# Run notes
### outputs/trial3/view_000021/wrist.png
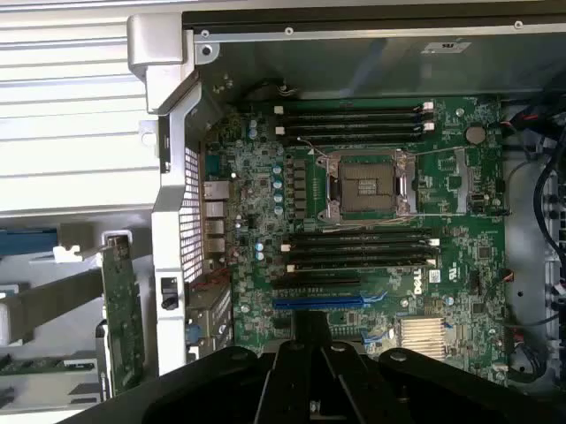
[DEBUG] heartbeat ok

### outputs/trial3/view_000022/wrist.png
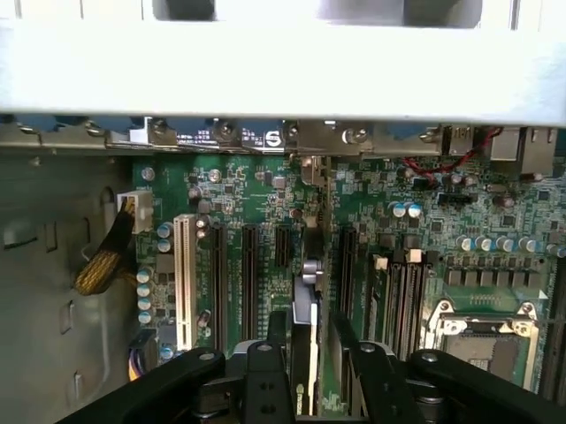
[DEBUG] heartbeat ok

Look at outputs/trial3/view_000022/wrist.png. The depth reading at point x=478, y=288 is 22.7cm.
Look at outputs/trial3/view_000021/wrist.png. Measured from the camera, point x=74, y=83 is 37.2cm away.
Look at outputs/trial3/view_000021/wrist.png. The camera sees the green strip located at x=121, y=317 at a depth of 31.7cm.
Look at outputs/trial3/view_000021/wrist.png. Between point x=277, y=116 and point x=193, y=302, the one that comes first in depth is point x=193, y=302.
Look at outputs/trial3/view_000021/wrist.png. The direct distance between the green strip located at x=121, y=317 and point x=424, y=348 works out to 29.8cm.
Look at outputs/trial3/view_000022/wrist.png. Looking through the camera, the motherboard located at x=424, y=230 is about 22.1cm away.
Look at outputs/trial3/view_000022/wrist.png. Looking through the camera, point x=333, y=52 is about 6.3cm away.
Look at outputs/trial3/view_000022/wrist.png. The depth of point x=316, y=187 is 21.6cm.
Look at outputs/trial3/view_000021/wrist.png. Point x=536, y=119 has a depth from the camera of 35.1cm.
